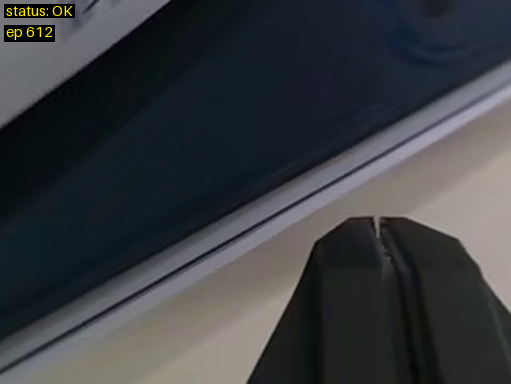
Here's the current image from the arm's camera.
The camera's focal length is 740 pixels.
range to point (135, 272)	12.8 cm
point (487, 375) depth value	6.3 cm
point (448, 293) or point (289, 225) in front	Point (448, 293)
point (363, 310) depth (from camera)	7.0 cm
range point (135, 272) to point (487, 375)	7.6 cm
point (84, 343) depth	12.6 cm
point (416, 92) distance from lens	14.5 cm
